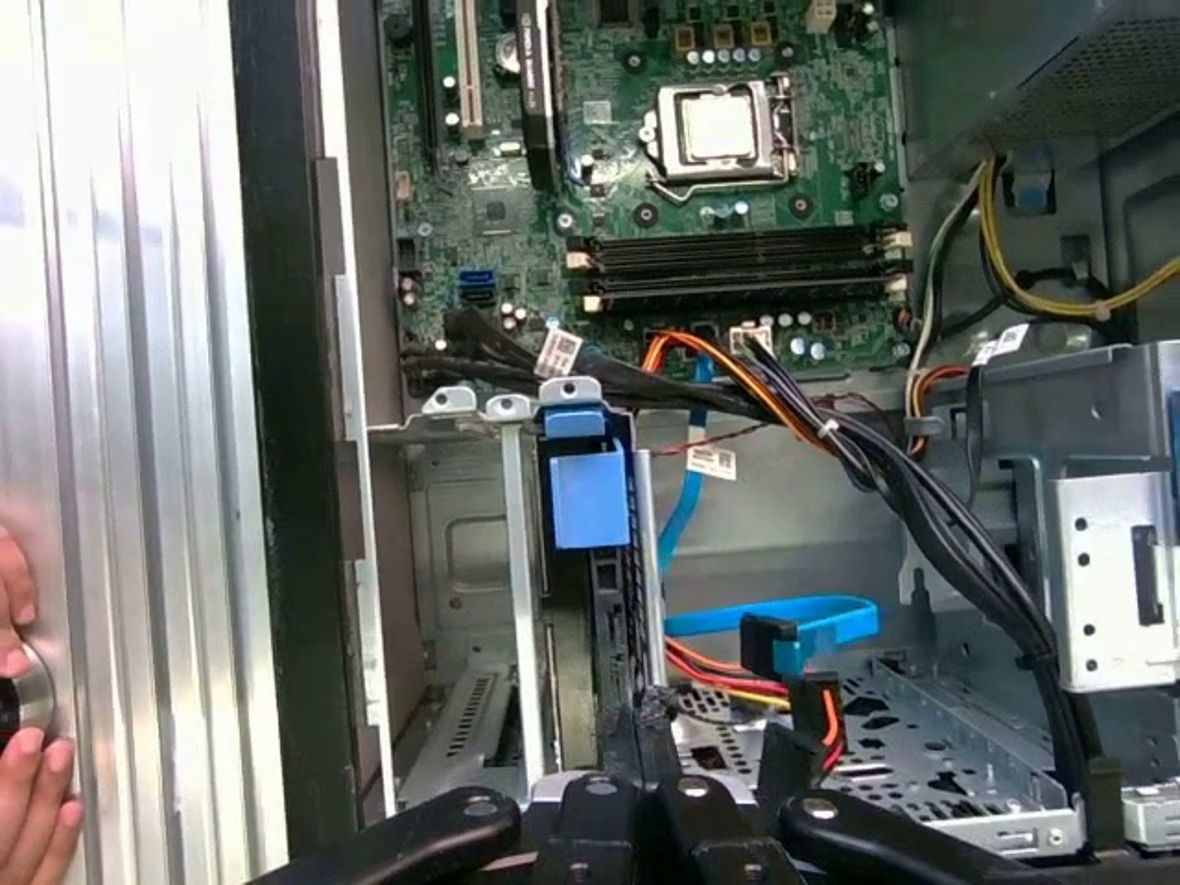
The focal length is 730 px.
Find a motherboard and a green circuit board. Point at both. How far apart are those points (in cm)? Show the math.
Motherboard: at (616, 170), depth ≈ 34.7 cm
Green circuit board: at (469, 211), depth ≈ 34.5 cm
Difference across the image ≈ 7.3 cm
Depth difference = 34.7 − 34.5 = 0.2 cm
Straight-line distance = √(difference across the image² + depth difference²) = √(7.3² + 0.2²) = 7.3 cm
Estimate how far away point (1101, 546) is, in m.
0.204
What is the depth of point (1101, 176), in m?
0.363
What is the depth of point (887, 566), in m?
0.368
